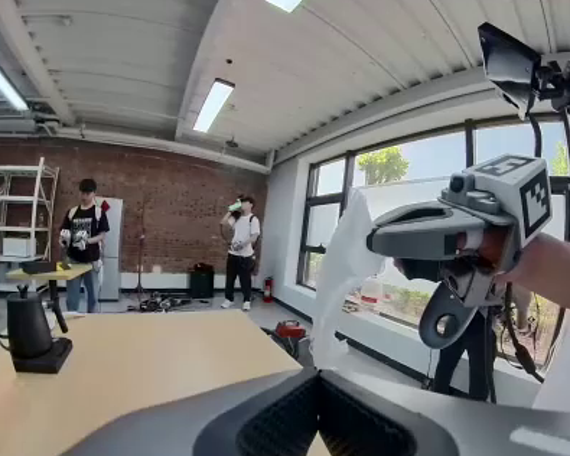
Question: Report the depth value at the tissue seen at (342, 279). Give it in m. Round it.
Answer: 0.18

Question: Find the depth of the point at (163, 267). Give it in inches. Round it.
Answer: 147

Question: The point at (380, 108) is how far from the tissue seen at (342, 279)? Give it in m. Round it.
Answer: 2.71

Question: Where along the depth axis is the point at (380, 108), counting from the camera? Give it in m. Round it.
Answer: 2.25

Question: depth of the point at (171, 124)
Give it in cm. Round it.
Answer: 345

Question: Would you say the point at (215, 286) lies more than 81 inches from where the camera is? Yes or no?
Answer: Yes.

